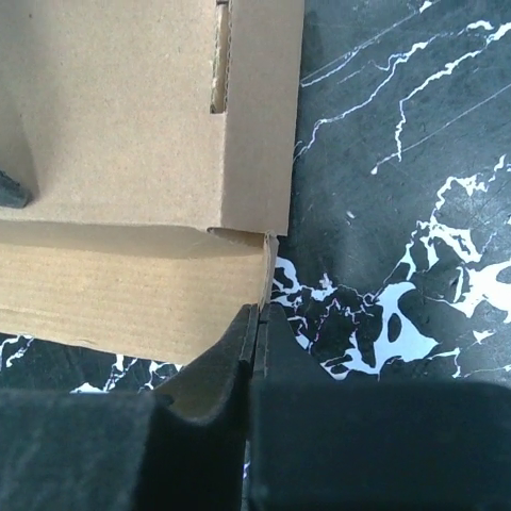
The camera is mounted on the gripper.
Measured only along the gripper's pointing direction, how far away from the fingertips is the box at pixel 121,100? Tell me briefly.
=> Roughly 3.7cm ahead of the tips.
What's the left-right separation from the fingertips to the box at pixel 121,100? Answer in a sentence.
=> It's 3.8cm left.
